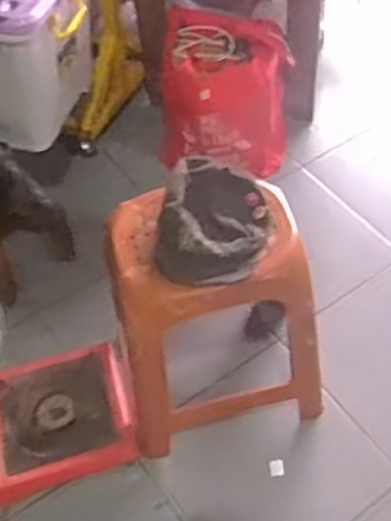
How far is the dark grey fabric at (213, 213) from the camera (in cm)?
118.3
